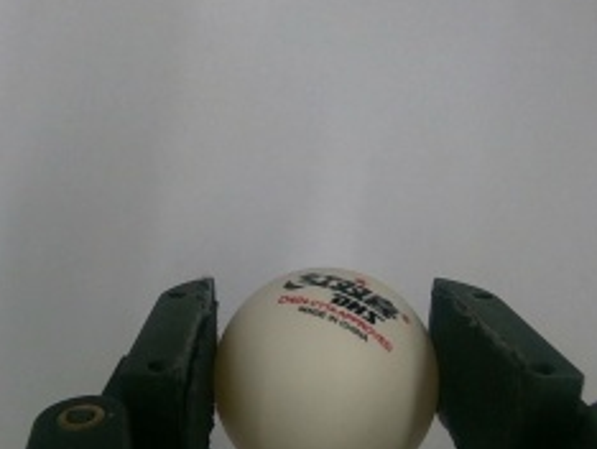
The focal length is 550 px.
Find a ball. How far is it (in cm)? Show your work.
Position in the image: (325, 360)
Endpoints: (215, 381), (434, 381)
Apparent size = 434 - 215 = 219 px
Actual size ≈ 3.2 cm
Distance = focal length × actual size / apparent size = 550 × 3.2 / 219 = 8.0 cm
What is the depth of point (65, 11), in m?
0.207
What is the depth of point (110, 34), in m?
0.205
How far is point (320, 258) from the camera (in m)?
0.192
